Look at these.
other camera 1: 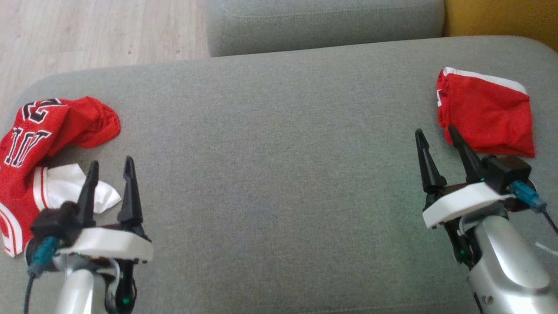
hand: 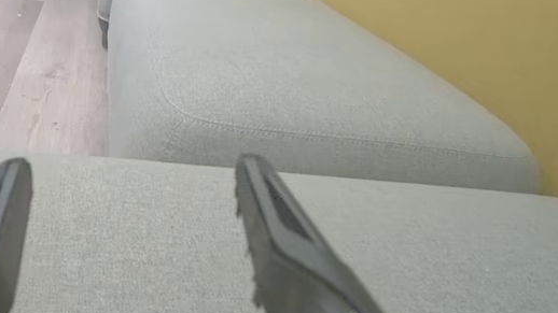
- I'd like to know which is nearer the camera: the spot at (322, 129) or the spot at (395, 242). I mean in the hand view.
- The spot at (395, 242)
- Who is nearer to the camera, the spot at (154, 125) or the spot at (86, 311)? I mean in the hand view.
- The spot at (86, 311)
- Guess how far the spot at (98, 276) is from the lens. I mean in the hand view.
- Approximately 29.4 cm
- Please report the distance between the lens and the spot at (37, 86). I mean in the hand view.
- Approximately 136.3 cm
